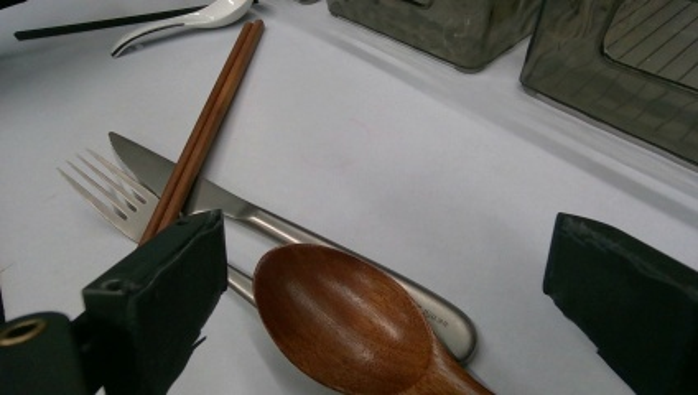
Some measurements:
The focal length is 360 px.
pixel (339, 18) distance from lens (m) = 0.288
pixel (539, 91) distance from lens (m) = 0.193
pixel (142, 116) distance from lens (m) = 0.241
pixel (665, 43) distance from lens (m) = 0.205
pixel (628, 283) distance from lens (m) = 0.064
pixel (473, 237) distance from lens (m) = 0.148
